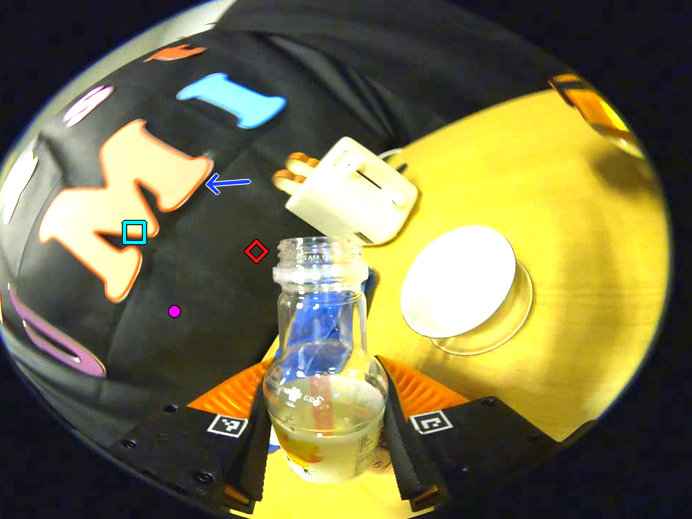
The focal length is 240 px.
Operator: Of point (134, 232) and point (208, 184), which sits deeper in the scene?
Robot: point (208, 184)
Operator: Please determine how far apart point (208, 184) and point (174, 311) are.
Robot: 12.8 inches
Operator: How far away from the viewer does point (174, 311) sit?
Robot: 15.0 inches
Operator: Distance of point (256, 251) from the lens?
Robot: 19.0 inches
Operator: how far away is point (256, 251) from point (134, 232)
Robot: 11.3 inches
